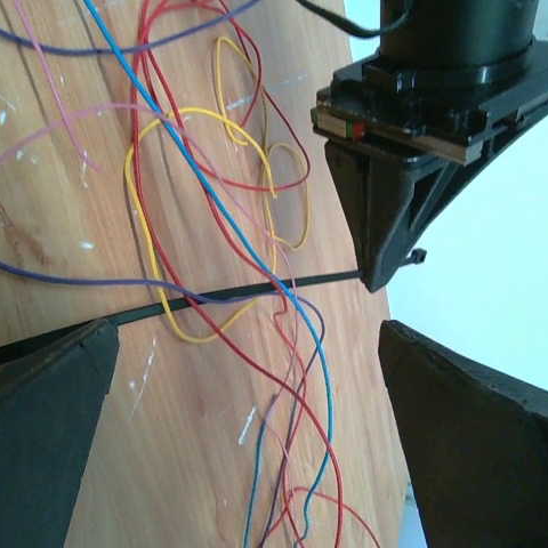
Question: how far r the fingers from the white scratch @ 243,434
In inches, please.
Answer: 4.4

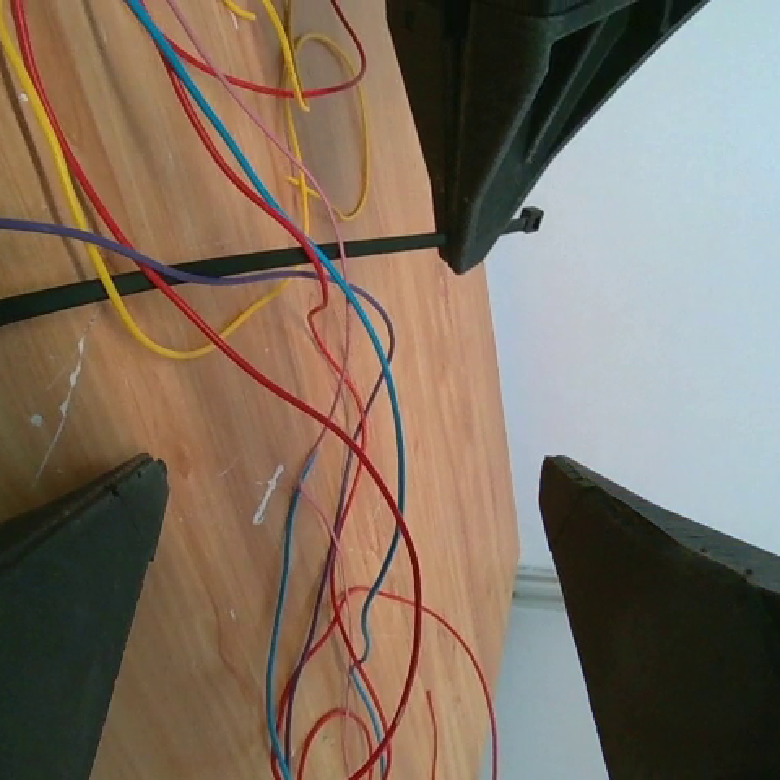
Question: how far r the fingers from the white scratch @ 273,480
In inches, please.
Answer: 2.8

